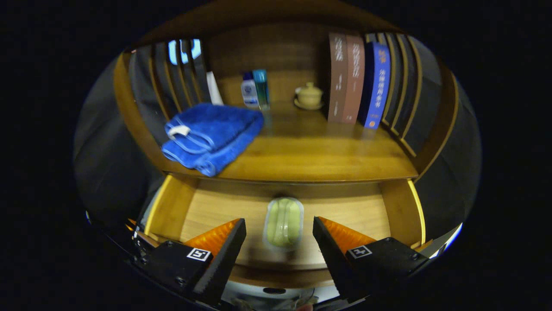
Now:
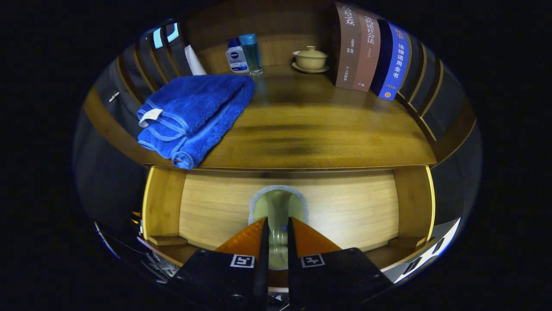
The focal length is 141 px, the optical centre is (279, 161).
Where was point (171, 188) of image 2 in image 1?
[181, 197]
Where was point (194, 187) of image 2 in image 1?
[202, 200]
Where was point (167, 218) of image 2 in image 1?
[173, 222]
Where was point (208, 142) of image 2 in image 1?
[227, 159]
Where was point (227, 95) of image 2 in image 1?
[243, 125]
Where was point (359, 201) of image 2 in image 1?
[350, 216]
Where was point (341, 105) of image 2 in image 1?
[331, 136]
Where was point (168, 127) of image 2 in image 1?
[194, 143]
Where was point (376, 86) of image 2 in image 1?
[362, 116]
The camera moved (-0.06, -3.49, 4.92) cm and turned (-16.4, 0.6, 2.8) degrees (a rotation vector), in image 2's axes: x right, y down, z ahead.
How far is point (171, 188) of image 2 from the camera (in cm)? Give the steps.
Match in image 1: (181, 197)
Lens distortion: too large to triangulate
Depth by eye ≈ 22.9 cm
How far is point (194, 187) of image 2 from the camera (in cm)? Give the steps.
Match in image 1: (202, 200)
Lens distortion: too large to triangulate
Depth by eye ≈ 26.4 cm
